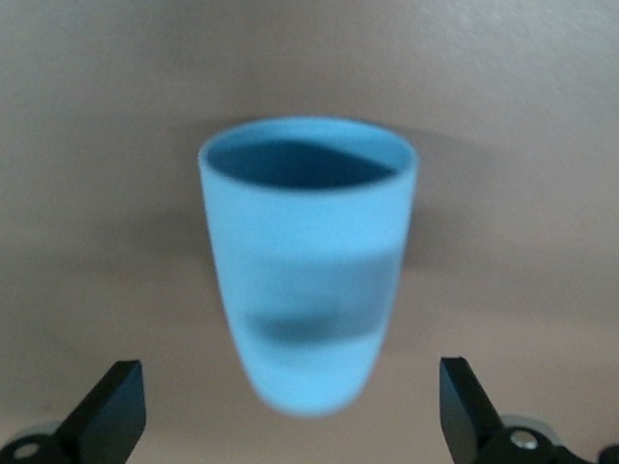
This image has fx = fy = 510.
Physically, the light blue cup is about 12.0 centimeters in length.
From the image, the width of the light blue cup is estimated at 6.5 centimeters.
